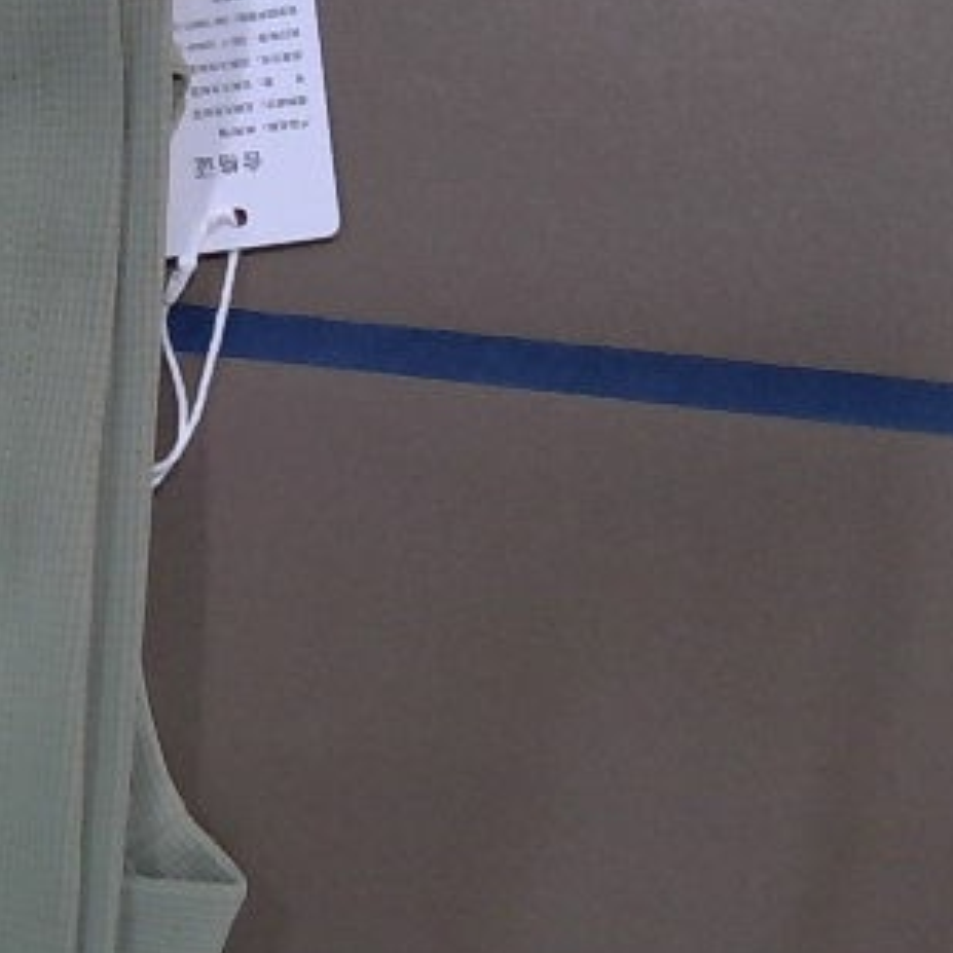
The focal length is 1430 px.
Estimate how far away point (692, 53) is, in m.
0.28
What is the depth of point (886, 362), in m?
0.27
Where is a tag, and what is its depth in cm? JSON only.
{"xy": [254, 134], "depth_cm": 28.6}
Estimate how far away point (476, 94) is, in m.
0.28
